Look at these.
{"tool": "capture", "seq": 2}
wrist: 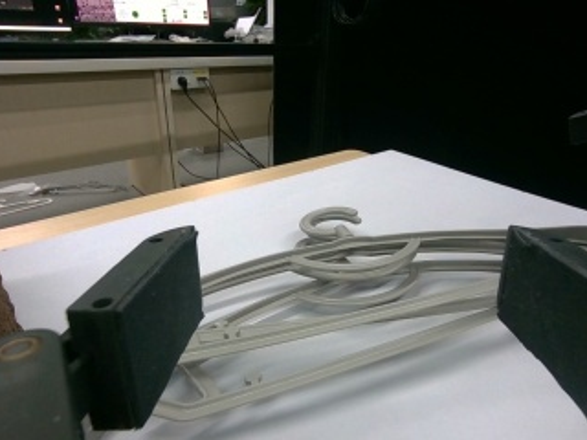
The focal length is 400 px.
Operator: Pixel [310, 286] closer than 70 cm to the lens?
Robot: Yes
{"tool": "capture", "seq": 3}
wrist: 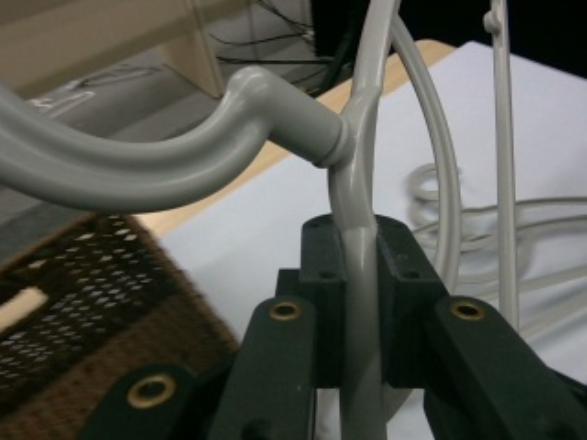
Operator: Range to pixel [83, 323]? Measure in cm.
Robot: 36.6
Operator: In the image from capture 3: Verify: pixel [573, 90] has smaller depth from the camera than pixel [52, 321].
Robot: No
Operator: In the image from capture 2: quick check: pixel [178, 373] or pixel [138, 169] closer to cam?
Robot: pixel [178, 373]
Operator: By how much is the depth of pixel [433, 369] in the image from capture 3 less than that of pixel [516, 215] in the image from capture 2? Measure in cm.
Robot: 42.2
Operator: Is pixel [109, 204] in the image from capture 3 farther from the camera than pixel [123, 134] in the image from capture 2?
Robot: No
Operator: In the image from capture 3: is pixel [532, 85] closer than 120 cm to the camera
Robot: Yes
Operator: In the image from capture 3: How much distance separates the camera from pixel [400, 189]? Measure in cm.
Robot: 45.4
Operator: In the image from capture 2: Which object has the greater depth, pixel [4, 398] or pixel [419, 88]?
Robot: pixel [419, 88]
